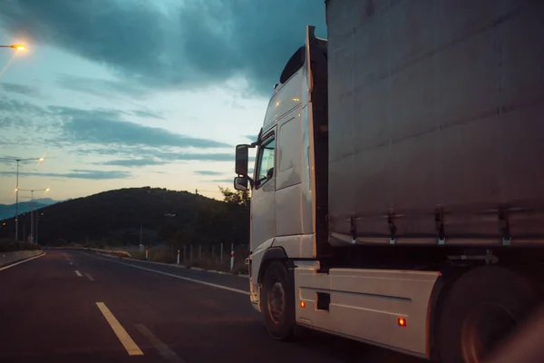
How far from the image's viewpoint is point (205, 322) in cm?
1027

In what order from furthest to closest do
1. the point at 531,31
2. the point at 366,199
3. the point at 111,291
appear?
the point at 111,291
the point at 366,199
the point at 531,31

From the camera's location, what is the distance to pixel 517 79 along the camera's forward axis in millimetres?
4082

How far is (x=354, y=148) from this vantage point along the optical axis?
630cm

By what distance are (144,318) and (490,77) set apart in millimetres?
8311

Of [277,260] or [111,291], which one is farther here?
[111,291]

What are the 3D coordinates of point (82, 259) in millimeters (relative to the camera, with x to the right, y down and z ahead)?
(-15211, 6238, 47406)

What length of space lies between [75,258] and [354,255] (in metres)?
46.5

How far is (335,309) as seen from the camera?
6773mm

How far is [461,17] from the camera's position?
15.3 feet

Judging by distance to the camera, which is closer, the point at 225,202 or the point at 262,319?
the point at 262,319

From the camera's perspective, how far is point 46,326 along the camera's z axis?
9.98 m

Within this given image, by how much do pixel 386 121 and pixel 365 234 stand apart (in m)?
1.19

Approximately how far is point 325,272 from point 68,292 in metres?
11.3

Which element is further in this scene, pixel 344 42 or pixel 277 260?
pixel 277 260

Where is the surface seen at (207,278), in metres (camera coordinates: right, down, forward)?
(-2.48, 3.70, 22.55)

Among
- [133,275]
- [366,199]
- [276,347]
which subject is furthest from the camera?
[133,275]

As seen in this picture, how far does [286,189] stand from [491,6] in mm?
4416

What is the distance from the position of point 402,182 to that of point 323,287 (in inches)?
84.0

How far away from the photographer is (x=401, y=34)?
550 centimetres

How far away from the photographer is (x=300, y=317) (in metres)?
7.63

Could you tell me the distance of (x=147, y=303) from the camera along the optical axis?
43.7 ft

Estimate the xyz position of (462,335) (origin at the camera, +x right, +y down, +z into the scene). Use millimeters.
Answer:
(1565, 1260, 4832)
